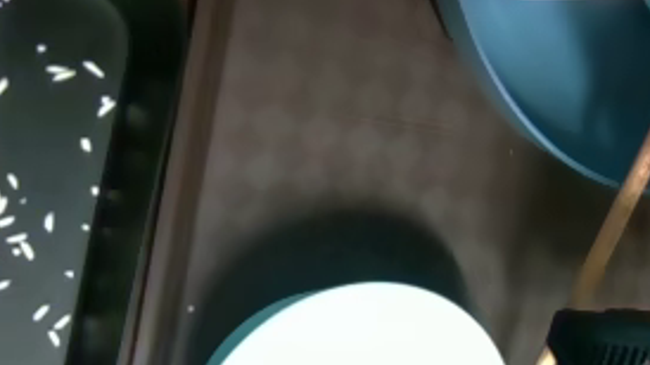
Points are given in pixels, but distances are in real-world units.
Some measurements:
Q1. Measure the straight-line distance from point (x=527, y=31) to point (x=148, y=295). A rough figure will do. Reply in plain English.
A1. Around 18 cm.

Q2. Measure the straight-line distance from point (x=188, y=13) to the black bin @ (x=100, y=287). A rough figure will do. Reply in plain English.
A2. Around 9 cm.

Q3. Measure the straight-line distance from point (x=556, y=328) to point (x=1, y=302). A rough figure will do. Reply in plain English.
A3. Around 18 cm.

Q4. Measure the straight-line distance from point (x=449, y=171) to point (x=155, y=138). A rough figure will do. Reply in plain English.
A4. Around 11 cm.

